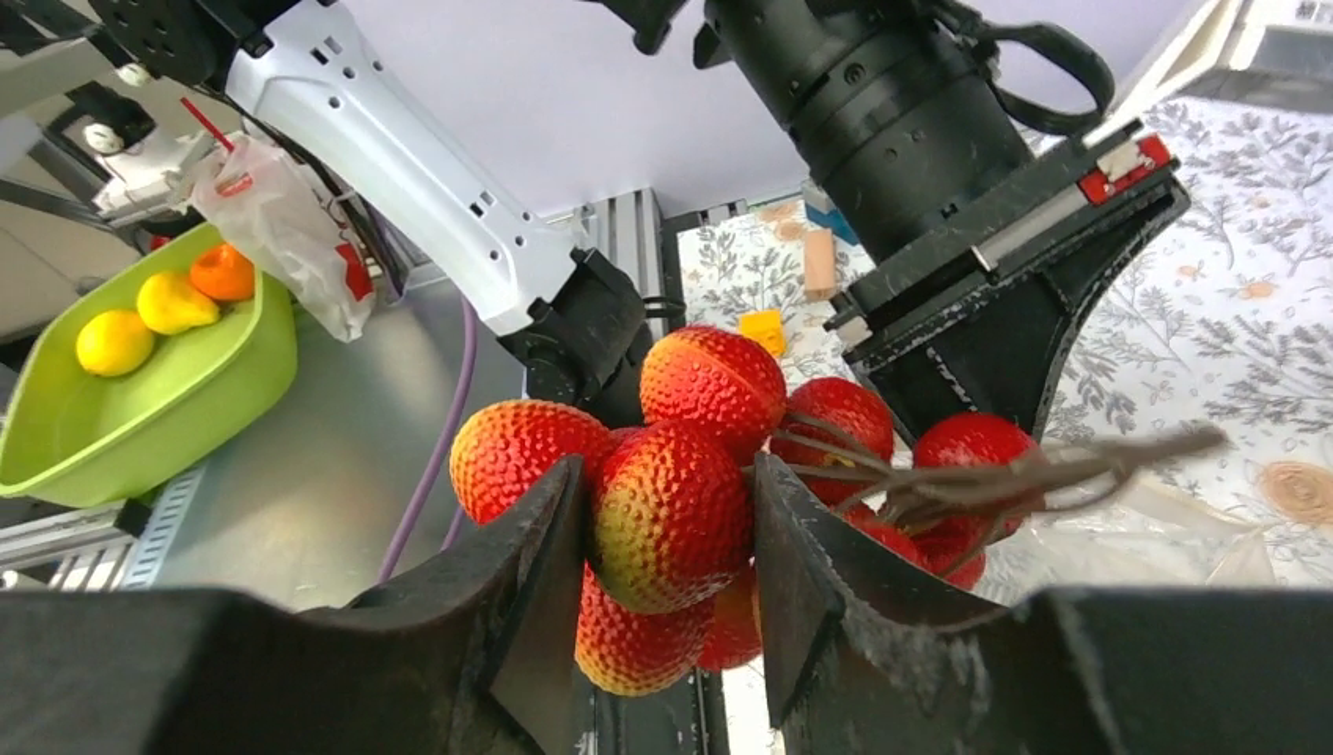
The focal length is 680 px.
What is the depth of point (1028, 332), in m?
0.206
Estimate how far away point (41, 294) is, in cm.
248.0
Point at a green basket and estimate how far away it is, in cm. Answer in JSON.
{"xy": [99, 463], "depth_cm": 57.9}
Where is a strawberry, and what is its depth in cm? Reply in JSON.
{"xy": [709, 381], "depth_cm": 15.6}
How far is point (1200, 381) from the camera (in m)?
0.426
